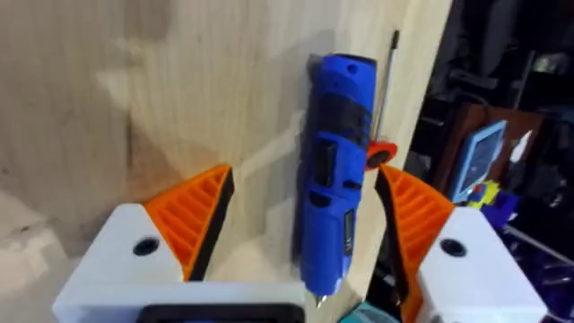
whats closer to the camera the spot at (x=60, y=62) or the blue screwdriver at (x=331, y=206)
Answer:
spot at (x=60, y=62)
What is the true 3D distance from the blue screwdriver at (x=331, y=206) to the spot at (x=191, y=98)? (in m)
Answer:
0.114
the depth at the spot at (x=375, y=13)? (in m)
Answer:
0.233
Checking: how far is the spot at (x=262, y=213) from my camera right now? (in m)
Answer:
0.234
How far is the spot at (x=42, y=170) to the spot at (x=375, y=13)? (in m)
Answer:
0.218
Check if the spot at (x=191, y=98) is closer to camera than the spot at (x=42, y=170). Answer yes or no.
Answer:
No
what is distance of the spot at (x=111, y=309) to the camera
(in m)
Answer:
0.107
